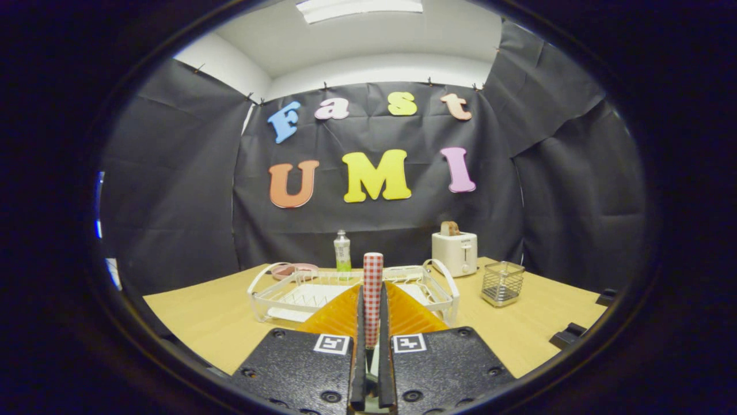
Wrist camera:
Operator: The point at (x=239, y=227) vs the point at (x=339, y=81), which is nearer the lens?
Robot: It looks like the point at (x=239, y=227) is nearer.
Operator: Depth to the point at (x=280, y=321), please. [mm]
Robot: Looks like 290 millimetres.
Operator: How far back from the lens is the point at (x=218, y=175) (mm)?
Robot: Roughly 765 millimetres from the viewpoint.
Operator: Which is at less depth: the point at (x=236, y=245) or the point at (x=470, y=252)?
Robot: I'd say the point at (x=470, y=252).
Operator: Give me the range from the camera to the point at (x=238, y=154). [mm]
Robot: Maybe 919 millimetres.
